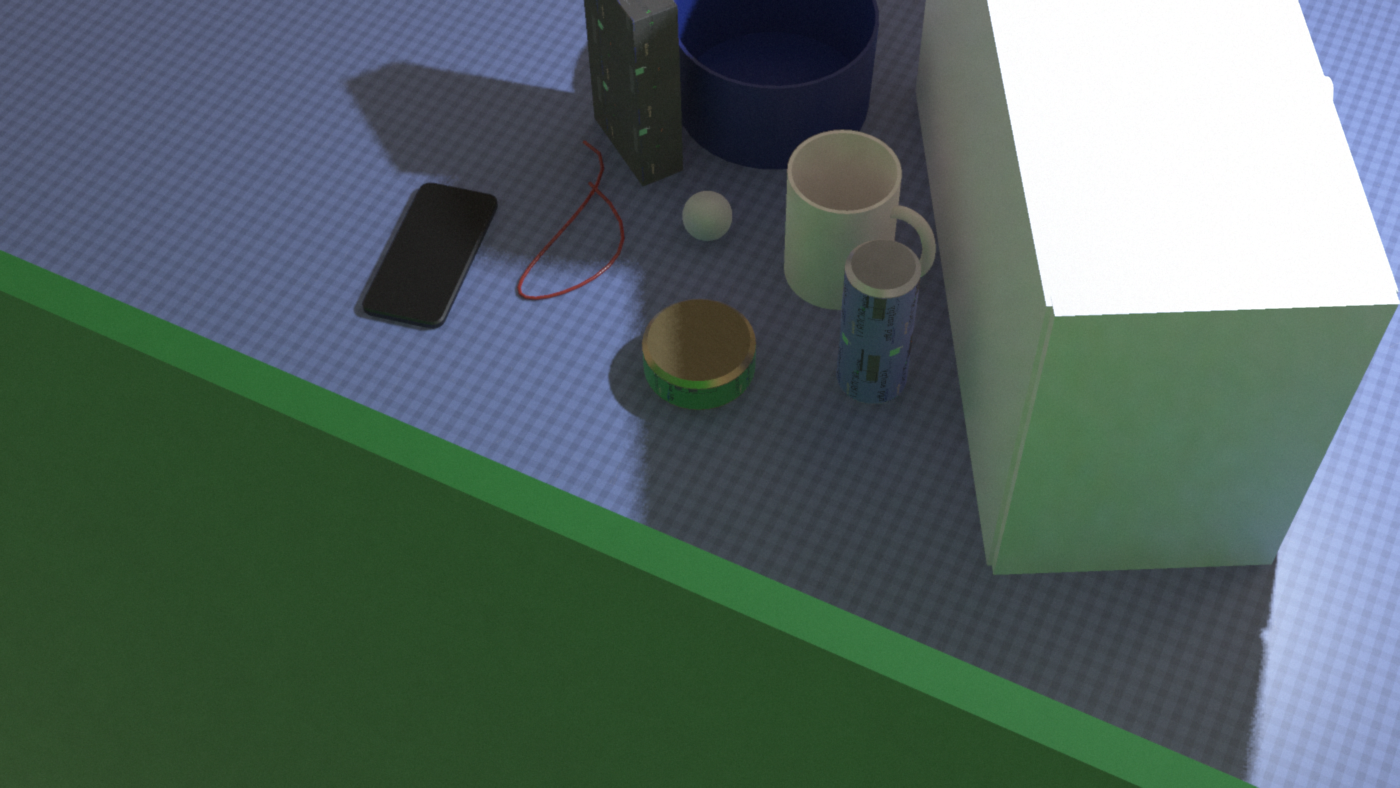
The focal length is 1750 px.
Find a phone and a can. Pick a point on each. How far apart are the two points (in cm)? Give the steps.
Phone: at (430, 255), depth: about 139.3 cm
Can: at (699, 354), depth: about 129.7 cm
Difference across the image: about 22.9 cm
Depth difference = 139.3 - 129.7 = 9.6 cm
Distance = sqrt(difference across the image^2 + depth difference^2) = sqrt(22.9^2 + 9.6^2) = 24.8 cm
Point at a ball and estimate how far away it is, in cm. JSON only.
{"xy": [707, 215], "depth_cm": 137.8}
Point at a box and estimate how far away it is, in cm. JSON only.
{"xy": [637, 82], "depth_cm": 134.8}
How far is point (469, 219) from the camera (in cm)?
141.5
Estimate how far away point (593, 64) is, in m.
1.43
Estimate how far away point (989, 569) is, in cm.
122.6
